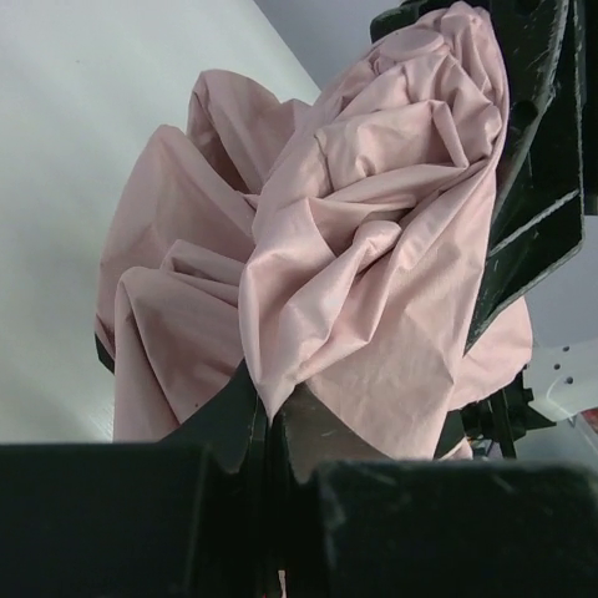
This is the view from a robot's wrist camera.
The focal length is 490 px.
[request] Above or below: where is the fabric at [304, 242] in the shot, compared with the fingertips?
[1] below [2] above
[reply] 2
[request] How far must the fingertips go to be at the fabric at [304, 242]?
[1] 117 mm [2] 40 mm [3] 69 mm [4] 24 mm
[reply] 2
